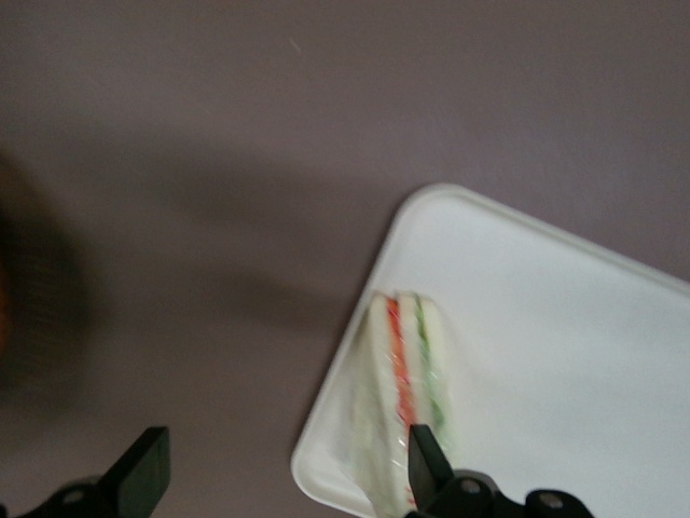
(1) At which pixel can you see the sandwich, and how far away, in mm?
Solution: <405, 410>, 279 mm
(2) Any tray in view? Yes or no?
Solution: yes
